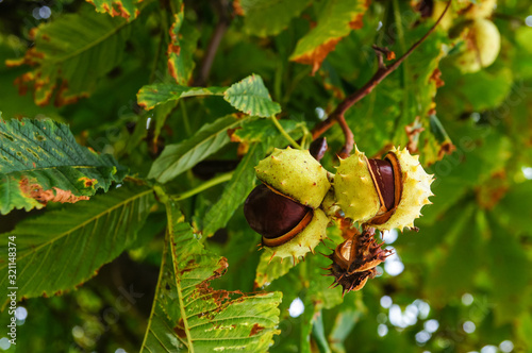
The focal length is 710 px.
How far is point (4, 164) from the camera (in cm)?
36.1
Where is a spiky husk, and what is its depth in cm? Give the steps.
Pixel: (410, 191)
Edge pixels: (401, 230), (416, 155)
Span in pixels = sqrt((416 - 401)^2 + (230 - 155)^2) = 76 px
True span ≈ 4.2 cm
Depth = focal length * true span / span in pixels = 710 * 4.2 / 76 = 39.2 cm
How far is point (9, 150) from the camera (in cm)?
36.9
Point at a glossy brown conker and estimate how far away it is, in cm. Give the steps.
Pixel: (275, 215)
Edge pixels: (246, 201), (302, 229)
Span in pixels = sqrt((302 - 246)^2 + (229 - 201)^2) = 63 px
True span ≈ 3.5 cm
Depth = focal length * true span / span in pixels = 710 * 3.5 / 63 = 39.4 cm
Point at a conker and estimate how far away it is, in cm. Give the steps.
Pixel: (382, 189)
Edge pixels: (334, 186), (431, 192)
Span in pixels = sqrt((431 - 334)^2 + (192 - 186)^2) = 97 px
True span ≈ 5.4 cm
Depth = focal length * true span / span in pixels = 710 * 5.4 / 97 = 39.5 cm
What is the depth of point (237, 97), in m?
0.416
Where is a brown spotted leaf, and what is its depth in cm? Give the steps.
Pixel: (71, 56)
Edge pixels: (20, 91), (125, 20)
Span in pixels = sqrt((125 - 20)^2 + (91 - 20)^2) = 127 px
True span ≈ 10.0 cm
Depth = focal length * true span / span in pixels = 710 * 10.0 / 127 = 55.9 cm
